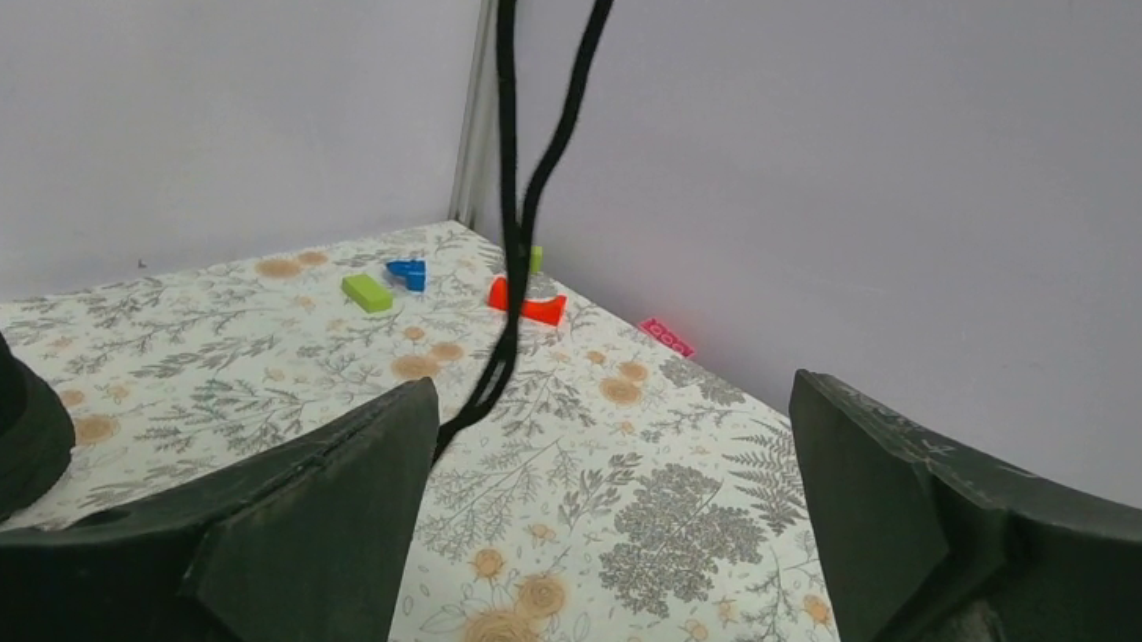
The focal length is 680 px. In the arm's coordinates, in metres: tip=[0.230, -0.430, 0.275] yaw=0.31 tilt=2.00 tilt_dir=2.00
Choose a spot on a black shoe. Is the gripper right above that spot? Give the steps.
Black shoe: at (10, 418)
Spot straight below the gripper: below the picture
Offset right in the picture ≈ -0.274 m
Offset up in the picture ≈ 0.164 m
Picture right, in the arm's axes = (cos(yaw), sin(yaw)) = (cos(0.31), sin(0.31)) = (0.952, 0.305)
Picture up, in the arm's axes = (-sin(yaw), cos(yaw)) = (-0.305, 0.952)
Move = offset right × picture right + offset up × picture up = -0.274 × (0.952, 0.305) + 0.164 × (-0.305, 0.952) = (-0.311, 0.073) m
Goal = tip + move = (0.230, -0.430) + (-0.311, 0.073) = (-0.081, -0.357) m
Distance to move = √((-0.311)² + 0.073²) = 0.319 m
Lined up (within 0.02 m)? 0.319 ≥ 0.02, so no
